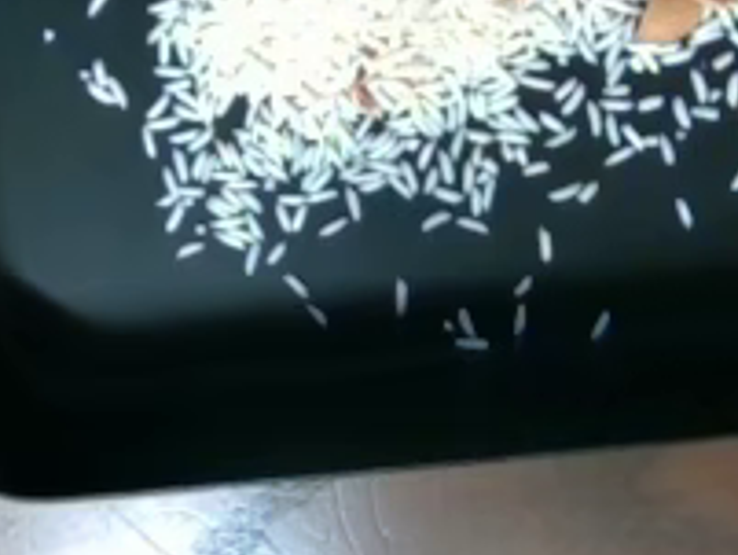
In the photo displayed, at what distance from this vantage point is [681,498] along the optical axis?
0.879ft

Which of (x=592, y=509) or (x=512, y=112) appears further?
(x=592, y=509)

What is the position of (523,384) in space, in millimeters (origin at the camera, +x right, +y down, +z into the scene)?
(31, 22, 250)

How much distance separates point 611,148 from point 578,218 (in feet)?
0.050

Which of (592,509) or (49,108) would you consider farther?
(592,509)

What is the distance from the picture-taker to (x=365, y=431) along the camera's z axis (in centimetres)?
24.1

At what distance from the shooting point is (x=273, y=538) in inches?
10.49

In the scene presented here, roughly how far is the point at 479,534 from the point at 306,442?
0.174 ft

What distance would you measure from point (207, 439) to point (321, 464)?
0.027 meters

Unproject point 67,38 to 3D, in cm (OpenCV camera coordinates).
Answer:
(-6.1, -4.8, 23.9)

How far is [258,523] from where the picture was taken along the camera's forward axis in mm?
266

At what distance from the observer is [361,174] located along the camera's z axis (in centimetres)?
24.6

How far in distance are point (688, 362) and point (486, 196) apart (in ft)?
0.177

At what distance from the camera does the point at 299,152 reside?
245 mm

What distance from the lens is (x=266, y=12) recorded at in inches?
9.36

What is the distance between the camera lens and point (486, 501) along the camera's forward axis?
26.7cm

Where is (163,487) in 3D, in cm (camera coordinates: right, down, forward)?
(-4.0, 4.1, 22.8)

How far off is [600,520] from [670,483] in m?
0.017

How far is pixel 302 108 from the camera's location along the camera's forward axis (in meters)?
0.243

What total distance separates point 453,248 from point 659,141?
46mm
